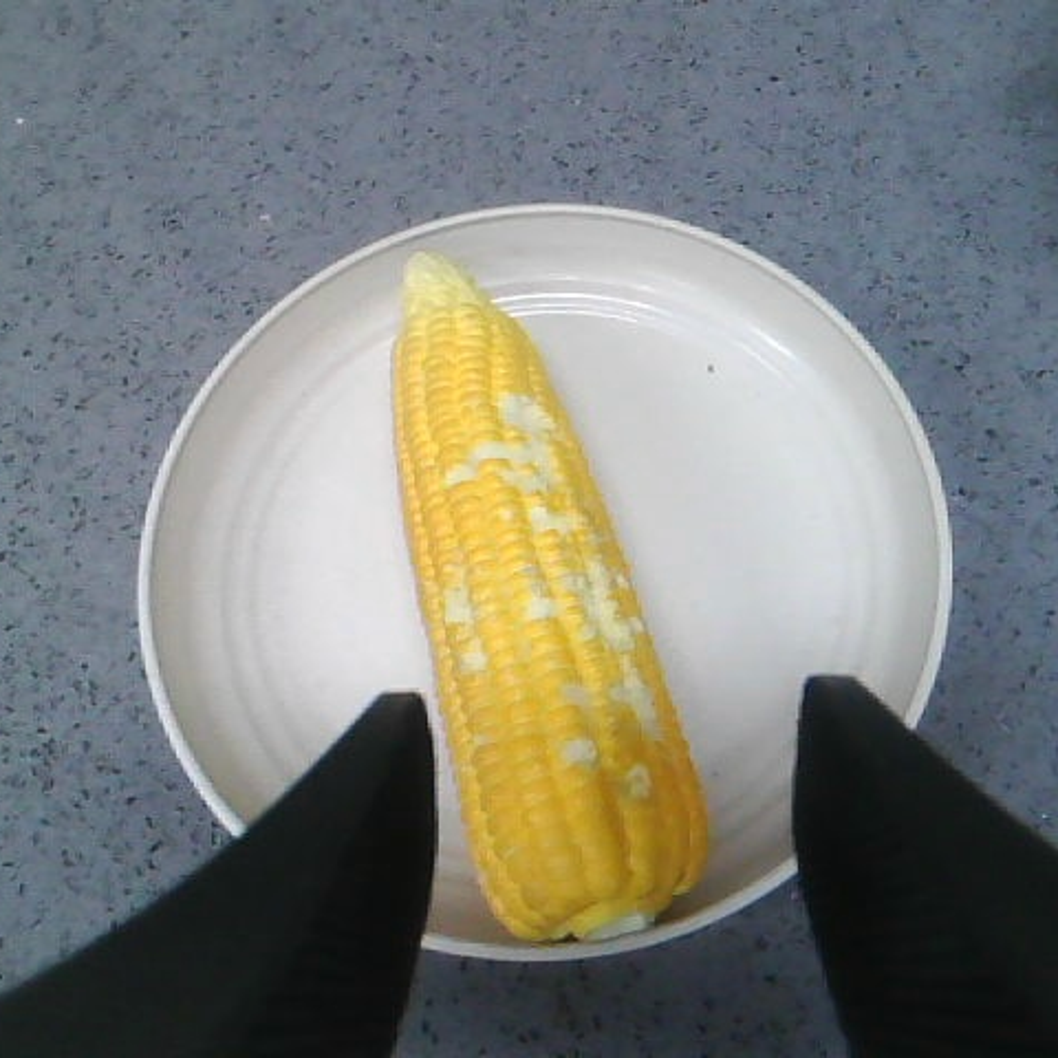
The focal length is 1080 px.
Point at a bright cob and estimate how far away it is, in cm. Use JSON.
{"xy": [576, 772], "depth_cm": 20.4}
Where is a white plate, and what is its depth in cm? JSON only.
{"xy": [757, 446], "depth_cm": 28.7}
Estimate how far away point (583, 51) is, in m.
0.36
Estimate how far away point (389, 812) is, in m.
0.09
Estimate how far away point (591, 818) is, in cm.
19.9
